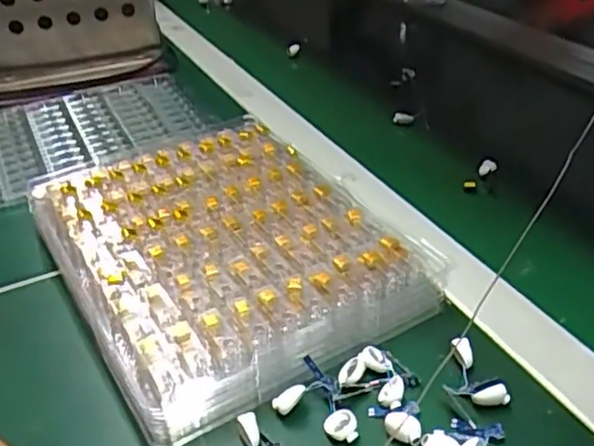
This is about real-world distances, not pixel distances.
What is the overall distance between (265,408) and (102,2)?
1.890 ft

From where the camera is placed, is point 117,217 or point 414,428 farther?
point 117,217

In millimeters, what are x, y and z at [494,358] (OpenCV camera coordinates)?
(110, 76, 361)

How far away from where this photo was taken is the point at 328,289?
381 millimetres

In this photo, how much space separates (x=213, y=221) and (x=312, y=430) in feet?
0.545

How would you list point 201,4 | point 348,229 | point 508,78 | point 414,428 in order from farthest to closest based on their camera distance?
1. point 201,4
2. point 508,78
3. point 348,229
4. point 414,428

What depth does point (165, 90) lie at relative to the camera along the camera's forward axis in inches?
28.31

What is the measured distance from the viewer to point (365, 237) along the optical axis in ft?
1.374

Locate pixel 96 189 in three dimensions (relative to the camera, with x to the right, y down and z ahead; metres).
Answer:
(-0.148, -0.025, 0.484)

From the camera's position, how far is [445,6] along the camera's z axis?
997 millimetres

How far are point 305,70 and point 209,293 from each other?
0.530 meters

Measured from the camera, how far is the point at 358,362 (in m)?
0.357

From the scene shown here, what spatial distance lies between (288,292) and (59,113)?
0.403m

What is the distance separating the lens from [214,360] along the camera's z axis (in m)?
0.345

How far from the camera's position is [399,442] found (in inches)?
12.46

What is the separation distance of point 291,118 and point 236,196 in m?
0.218

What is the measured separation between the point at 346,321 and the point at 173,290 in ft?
0.341

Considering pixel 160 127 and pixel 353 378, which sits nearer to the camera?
pixel 353 378

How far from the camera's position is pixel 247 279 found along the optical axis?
389mm

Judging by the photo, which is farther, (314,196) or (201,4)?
(201,4)

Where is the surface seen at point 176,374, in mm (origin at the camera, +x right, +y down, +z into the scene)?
(-62, 78, 337)

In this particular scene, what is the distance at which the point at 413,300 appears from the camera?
15.19 inches

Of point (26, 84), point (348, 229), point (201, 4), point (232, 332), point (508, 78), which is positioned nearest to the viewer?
point (232, 332)
